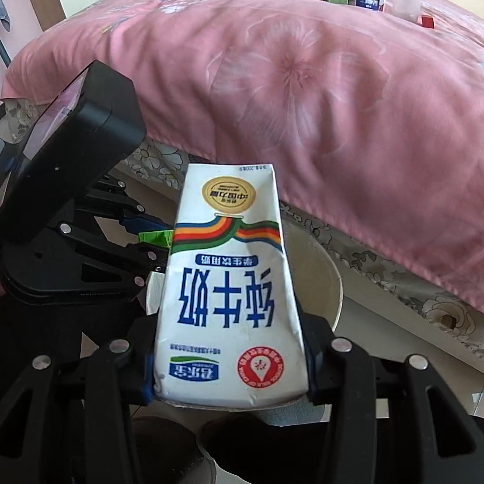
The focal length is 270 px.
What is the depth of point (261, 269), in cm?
9.9
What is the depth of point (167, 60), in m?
0.229
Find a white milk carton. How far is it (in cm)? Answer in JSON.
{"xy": [231, 349], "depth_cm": 7.9}
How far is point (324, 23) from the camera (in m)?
0.172
